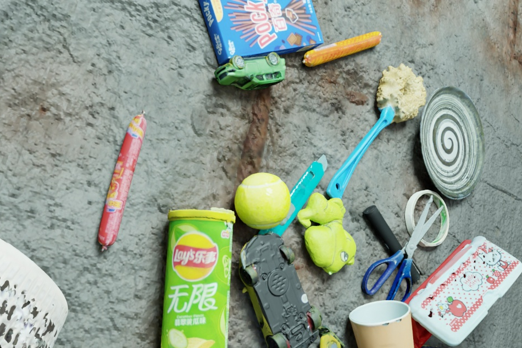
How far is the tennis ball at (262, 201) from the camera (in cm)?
57.9
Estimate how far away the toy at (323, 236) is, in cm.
64.5
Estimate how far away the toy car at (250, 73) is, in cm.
60.5
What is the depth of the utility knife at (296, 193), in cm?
63.6
